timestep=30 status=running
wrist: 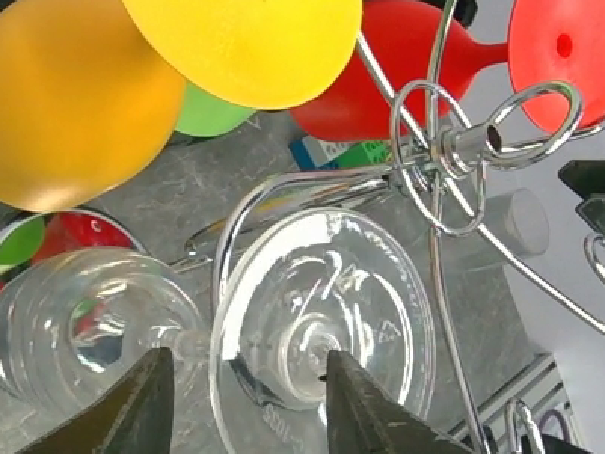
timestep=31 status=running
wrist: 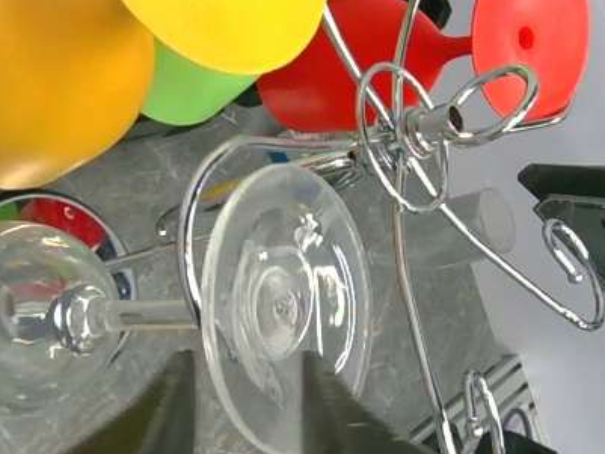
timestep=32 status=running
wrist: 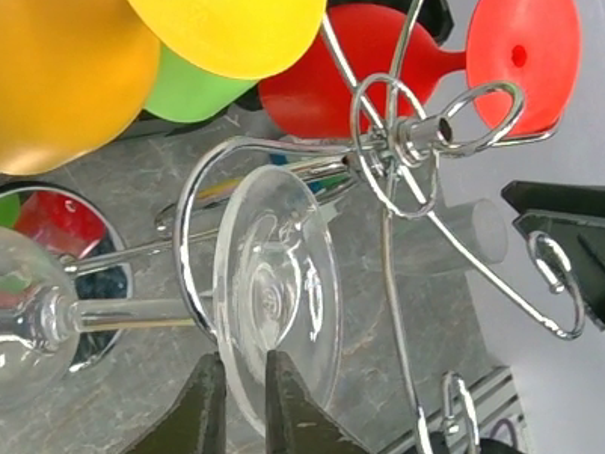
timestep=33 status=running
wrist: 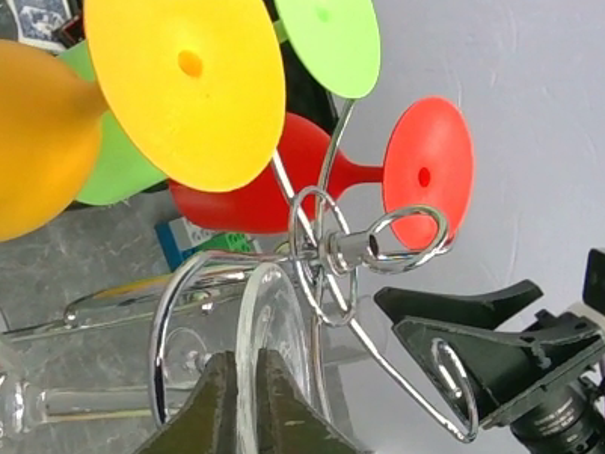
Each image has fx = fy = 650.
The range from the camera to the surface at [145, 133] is 16.3 cm.
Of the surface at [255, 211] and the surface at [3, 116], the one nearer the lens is the surface at [3, 116].
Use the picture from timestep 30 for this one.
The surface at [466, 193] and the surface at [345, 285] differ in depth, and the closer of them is the surface at [345, 285].
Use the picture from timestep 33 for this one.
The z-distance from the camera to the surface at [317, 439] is 8.9 cm.
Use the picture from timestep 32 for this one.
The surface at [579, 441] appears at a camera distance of 88.4 cm.
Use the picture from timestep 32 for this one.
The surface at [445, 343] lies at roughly 83.6 cm from the camera.
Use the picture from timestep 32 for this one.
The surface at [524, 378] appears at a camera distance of 92.6 cm.
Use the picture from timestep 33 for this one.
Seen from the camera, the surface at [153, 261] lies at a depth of 64.2 cm.
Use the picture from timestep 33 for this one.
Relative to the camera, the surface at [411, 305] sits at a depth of 46.4 cm.
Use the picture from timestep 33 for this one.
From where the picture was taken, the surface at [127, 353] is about 57.9 cm away.
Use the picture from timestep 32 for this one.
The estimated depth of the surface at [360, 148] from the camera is 23.8 cm.
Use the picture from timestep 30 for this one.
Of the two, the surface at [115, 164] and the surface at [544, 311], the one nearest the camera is the surface at [115, 164].
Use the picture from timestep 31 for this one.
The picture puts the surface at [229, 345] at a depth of 14.1 cm.
